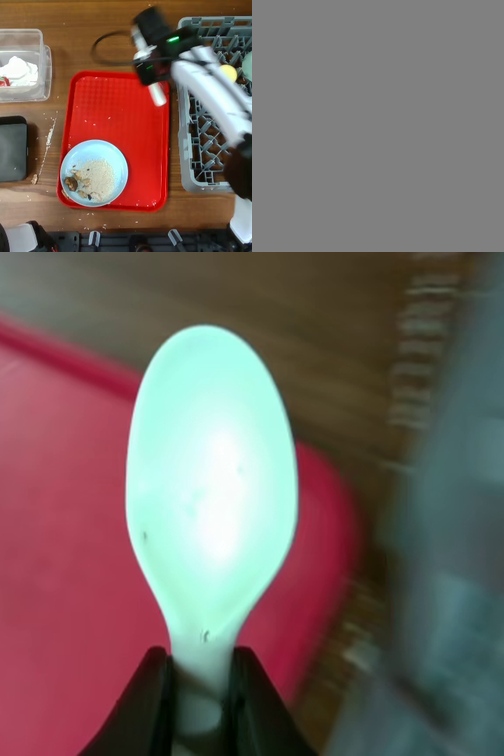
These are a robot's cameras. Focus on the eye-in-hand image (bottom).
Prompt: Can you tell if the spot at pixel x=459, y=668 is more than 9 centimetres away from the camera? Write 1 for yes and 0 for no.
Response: 1

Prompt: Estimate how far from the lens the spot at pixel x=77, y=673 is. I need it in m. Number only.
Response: 0.239

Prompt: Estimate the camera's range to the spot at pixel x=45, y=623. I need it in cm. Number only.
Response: 23.5

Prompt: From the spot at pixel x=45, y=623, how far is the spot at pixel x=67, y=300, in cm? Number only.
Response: 17.1

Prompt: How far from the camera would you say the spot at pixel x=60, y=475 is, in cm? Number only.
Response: 22.8

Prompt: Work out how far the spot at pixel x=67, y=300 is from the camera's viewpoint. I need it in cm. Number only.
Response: 22.2

